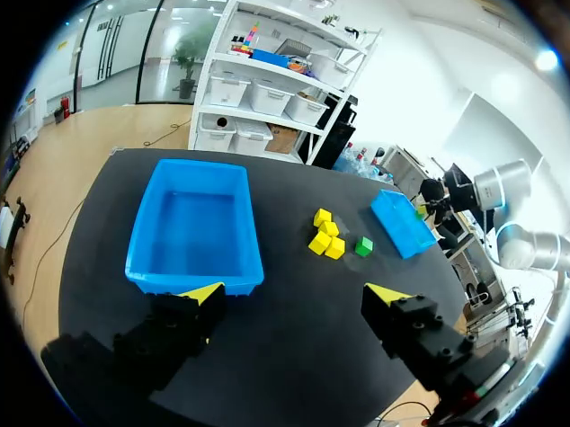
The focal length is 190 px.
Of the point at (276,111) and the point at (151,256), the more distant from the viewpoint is the point at (276,111).
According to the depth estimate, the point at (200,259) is 26.3cm from the camera.
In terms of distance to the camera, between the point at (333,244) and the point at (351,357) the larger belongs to the point at (333,244).
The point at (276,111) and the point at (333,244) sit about 130.6cm from each other.
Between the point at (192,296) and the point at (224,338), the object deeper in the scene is the point at (224,338).
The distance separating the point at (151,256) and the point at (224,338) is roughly 15.8cm.
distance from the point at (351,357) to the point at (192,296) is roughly 29.2cm
